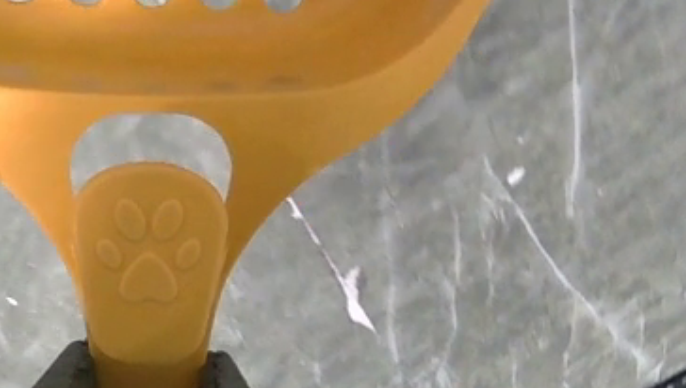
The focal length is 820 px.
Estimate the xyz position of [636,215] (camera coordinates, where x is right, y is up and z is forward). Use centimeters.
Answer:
(12.3, -1.1, 37.9)

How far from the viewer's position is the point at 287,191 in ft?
0.41

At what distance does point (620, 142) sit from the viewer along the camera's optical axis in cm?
36.5

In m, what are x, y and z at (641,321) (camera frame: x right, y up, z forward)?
(0.134, -0.059, 0.398)

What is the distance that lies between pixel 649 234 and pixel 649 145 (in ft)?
0.13

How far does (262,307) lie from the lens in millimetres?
358

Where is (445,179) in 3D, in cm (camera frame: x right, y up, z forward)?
(4.1, 0.5, 35.5)

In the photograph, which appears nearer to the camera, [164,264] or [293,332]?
[164,264]

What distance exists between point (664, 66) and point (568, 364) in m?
0.14

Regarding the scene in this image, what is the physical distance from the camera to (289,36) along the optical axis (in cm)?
13.0

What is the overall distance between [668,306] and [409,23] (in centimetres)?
31.5

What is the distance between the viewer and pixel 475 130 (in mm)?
350

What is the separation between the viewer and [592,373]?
40.4 cm

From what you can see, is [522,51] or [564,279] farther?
[564,279]

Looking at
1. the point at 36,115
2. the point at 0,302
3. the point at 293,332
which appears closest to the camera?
the point at 36,115

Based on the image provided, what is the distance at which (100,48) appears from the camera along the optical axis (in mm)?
123

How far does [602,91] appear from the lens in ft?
1.17

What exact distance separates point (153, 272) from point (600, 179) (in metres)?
0.28

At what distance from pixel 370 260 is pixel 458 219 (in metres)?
0.04

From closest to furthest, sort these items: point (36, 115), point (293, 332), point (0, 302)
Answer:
point (36, 115), point (0, 302), point (293, 332)

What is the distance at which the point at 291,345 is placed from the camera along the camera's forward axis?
36.8 centimetres

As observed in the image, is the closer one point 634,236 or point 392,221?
point 392,221

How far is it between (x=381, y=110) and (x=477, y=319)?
0.27 meters
